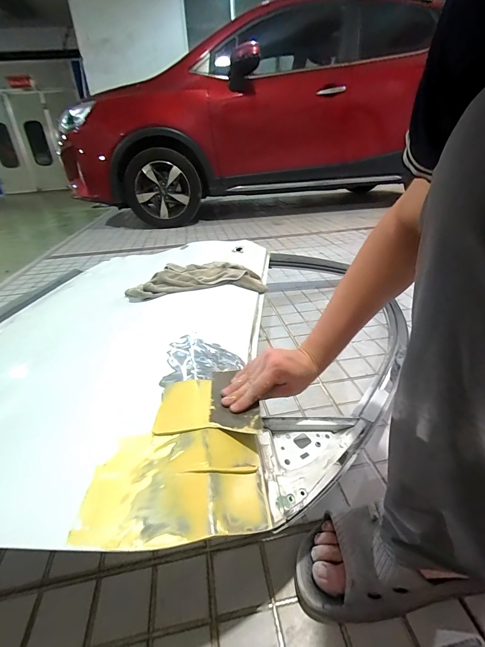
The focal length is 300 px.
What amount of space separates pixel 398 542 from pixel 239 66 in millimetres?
2911

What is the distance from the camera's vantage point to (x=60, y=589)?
0.40 metres

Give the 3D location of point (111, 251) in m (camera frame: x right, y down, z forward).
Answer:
(-0.906, -0.497, 2.057)

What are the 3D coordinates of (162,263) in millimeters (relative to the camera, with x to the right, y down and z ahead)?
(-317, -236, 1185)

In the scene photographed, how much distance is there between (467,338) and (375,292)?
208mm

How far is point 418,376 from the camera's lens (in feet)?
0.86

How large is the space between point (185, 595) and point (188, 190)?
110.24 inches

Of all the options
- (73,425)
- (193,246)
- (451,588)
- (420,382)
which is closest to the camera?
(420,382)

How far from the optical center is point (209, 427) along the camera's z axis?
1.331 feet

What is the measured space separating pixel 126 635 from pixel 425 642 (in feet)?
1.15

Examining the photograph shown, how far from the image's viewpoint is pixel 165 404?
429 mm

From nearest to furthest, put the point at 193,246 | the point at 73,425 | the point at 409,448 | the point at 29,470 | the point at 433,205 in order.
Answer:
the point at 433,205 → the point at 409,448 → the point at 29,470 → the point at 73,425 → the point at 193,246

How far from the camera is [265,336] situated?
0.92 m

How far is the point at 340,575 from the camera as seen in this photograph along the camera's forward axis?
1.225 ft

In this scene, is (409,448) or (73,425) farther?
(73,425)

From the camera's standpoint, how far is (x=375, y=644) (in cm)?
34.0

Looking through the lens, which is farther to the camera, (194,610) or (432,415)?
(194,610)

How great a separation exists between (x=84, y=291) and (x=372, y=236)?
891 millimetres

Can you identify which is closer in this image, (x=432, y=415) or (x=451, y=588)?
(x=432, y=415)

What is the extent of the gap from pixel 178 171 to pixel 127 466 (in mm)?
2674

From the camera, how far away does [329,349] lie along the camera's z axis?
454 mm

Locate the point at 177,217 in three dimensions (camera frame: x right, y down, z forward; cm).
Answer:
(-60.3, -98.4, 276.0)

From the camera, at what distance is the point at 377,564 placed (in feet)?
1.18
